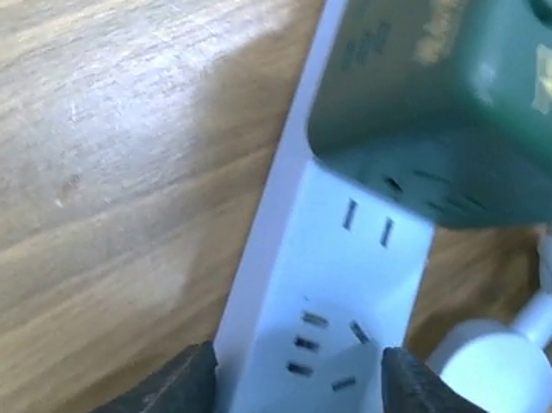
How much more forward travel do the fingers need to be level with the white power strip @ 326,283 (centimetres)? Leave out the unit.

1.5

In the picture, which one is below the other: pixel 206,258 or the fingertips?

the fingertips

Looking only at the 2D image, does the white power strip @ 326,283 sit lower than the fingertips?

no

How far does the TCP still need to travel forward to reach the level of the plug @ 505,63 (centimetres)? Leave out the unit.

1.2

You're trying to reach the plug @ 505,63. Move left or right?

right

